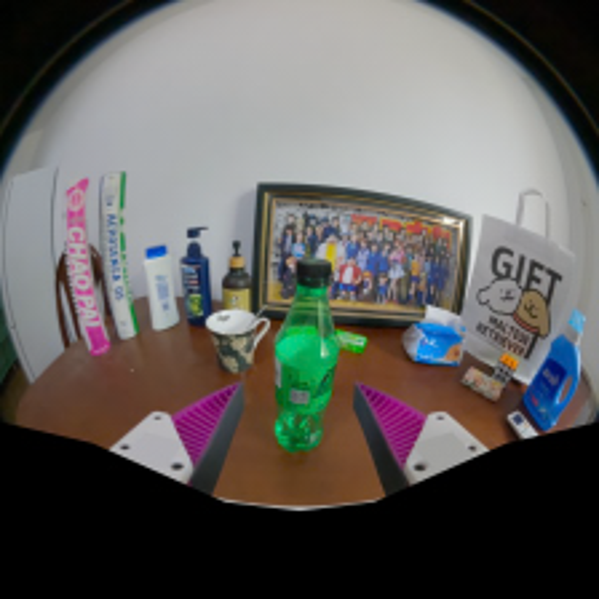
I'm wondering whether the green bottle is less wide than 25 millimetres.
(A) No (B) Yes
A
Which is nearest the camera out of the green bottle and the pump dispenser @ (193, 266)?
(A) the pump dispenser (B) the green bottle
B
